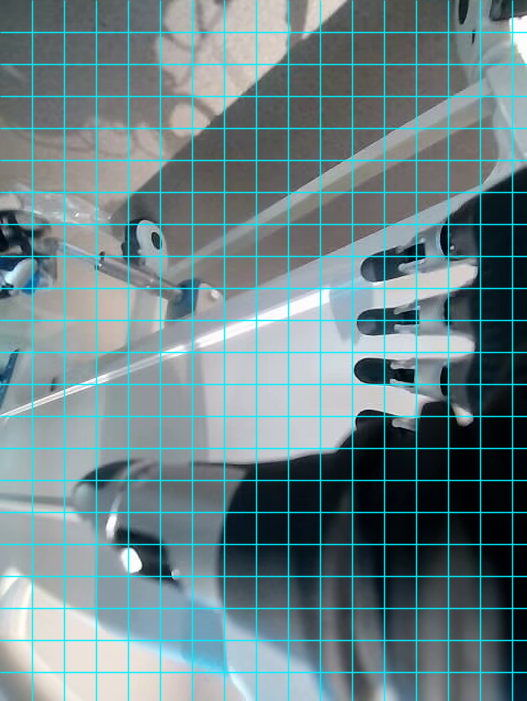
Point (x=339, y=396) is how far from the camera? The depth is 17.8 cm.
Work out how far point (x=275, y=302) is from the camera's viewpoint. 22.4 cm, roughly.
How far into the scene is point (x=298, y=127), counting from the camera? Maybe 54.1 cm.
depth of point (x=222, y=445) Roughly 21.6 cm.
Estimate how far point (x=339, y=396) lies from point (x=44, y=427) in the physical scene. 35.0 cm or so.
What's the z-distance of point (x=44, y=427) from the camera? The depth is 38.6 cm.
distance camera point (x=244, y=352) That's 23.1 cm.
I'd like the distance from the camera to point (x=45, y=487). Its depth is about 33.6 cm.
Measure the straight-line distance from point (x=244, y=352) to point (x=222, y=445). Around 6.3 cm, point to point.
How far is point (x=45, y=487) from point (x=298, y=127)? 59.9 cm or so.
